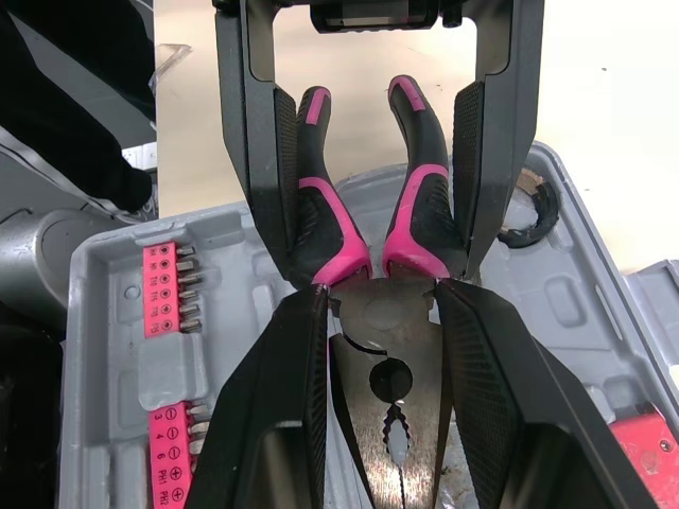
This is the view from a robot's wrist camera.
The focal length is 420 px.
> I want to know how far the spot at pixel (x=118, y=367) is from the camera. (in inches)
About 7.5 inches
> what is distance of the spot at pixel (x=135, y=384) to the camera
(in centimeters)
About 18.7 centimeters
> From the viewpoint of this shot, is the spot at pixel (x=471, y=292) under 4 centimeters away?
No
